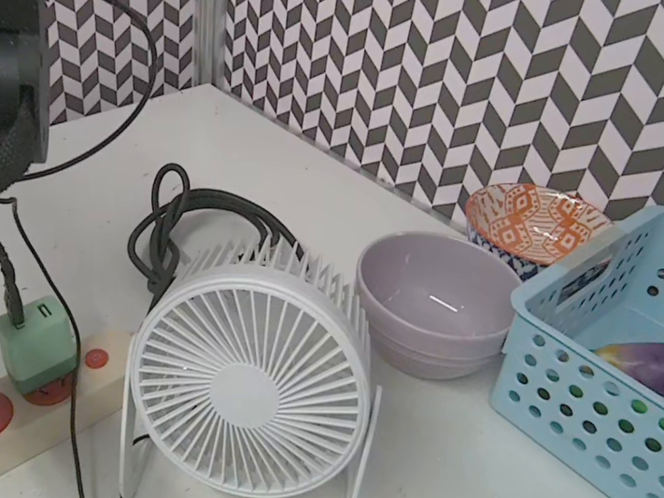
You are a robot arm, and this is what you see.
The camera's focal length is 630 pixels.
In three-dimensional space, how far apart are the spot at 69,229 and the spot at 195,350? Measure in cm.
It's about 30.4 centimeters.
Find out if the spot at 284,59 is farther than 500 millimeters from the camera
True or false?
true
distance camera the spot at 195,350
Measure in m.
Maybe 0.311 meters.
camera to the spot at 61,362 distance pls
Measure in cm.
That's 37.5 centimeters.
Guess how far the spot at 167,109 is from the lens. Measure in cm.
Close to 77.4 centimeters.
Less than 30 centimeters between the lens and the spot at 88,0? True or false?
false
